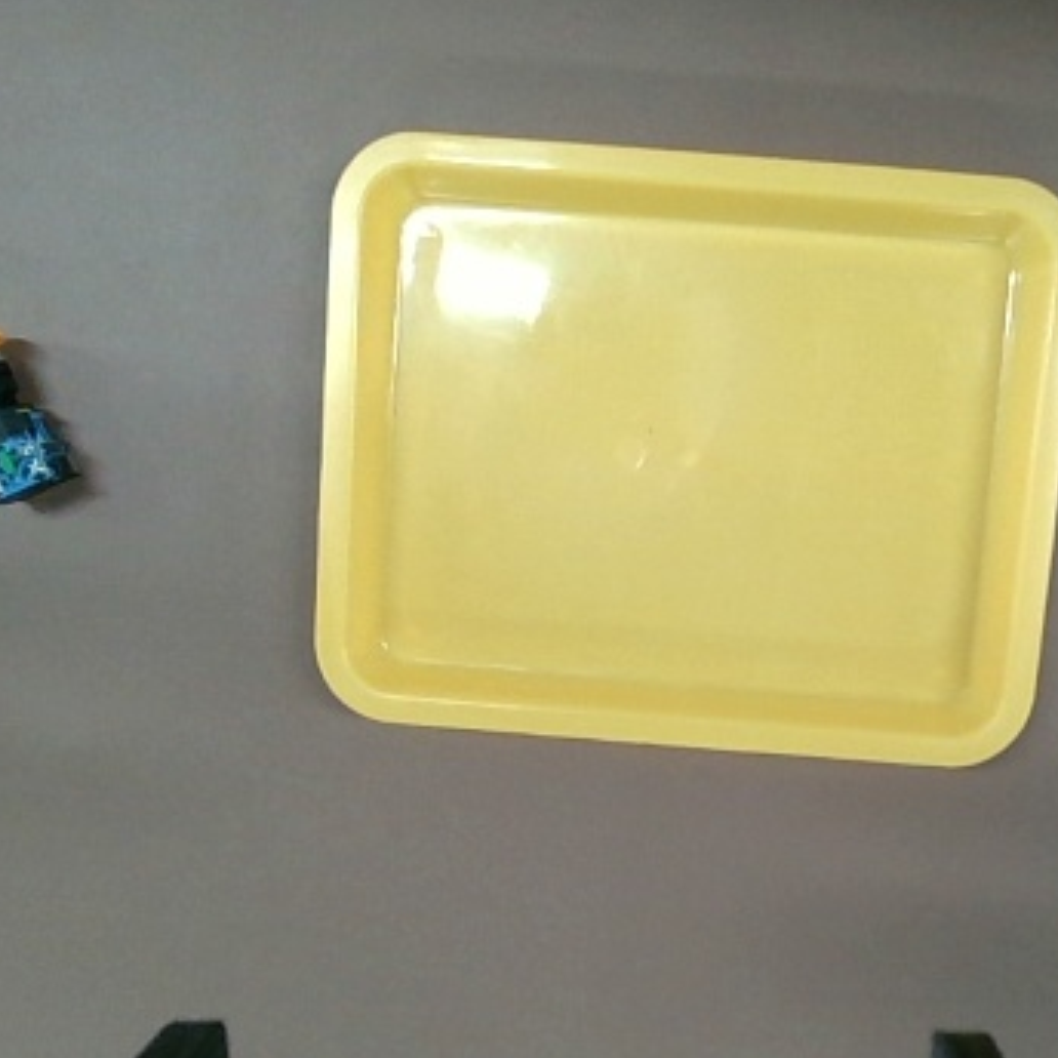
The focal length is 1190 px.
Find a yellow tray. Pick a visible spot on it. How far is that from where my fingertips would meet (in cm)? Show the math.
Where the fingertips would meet: at (590, 1056), depth ≈ 16.4 cm
Yellow tray: at (370, 435), depth ≈ 55.4 cm
Forward = object depth - fingertip depth = 55.4 - 16.4 = 39.0 cm
Right of the fingertips ≈ -12.8 cm
Down from the fingertips ≈ -14.7 cm
Straight-line distance = sqrt(forward^2 + right^2 + down^2) = sqrt(39.0^2 + (-12.8)^2 + (-14.7)^2) = 43.6 cm
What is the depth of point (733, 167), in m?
0.524
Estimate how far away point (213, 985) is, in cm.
60.2
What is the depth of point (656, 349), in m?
0.558
